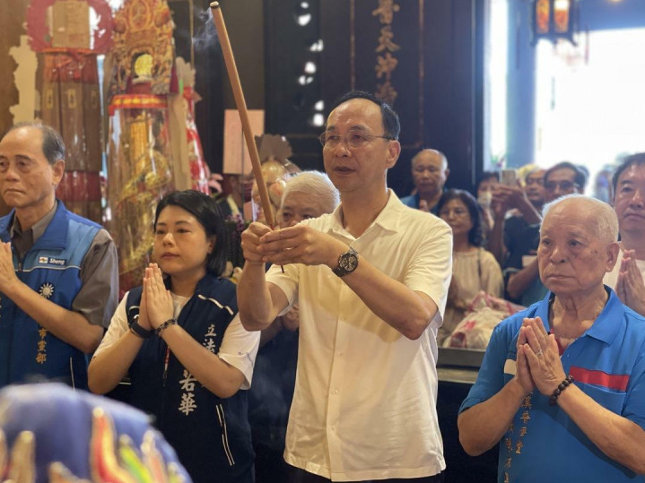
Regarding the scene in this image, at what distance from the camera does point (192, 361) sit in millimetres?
2304

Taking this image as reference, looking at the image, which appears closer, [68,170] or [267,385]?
[267,385]

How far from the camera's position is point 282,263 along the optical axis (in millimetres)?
1902

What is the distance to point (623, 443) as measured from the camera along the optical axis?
6.09 ft

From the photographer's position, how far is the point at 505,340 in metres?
2.10

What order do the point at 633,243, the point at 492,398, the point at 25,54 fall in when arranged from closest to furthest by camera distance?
the point at 492,398
the point at 633,243
the point at 25,54

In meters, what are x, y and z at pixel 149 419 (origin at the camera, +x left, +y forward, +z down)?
(0.13, 0.63, 0.13)

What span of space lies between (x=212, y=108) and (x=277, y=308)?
14.7 ft

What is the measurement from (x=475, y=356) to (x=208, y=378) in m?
1.04

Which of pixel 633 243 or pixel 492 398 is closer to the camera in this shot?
pixel 492 398

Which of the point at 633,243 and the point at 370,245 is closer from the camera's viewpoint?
the point at 370,245

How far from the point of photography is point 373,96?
2241 mm

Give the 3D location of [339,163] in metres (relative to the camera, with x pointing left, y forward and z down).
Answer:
(-0.04, 2.14, -0.20)

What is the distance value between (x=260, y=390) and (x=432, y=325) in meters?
0.91

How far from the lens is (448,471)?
2758 millimetres

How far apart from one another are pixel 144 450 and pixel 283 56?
595 cm

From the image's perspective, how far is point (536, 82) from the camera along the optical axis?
555 inches

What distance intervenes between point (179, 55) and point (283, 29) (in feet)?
2.63

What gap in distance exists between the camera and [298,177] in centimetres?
280

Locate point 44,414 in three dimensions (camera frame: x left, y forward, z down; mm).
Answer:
(185, 565, 115)

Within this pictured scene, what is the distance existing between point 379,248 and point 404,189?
398cm

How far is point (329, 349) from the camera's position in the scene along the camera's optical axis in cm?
213

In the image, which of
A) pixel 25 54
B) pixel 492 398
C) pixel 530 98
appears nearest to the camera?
pixel 492 398
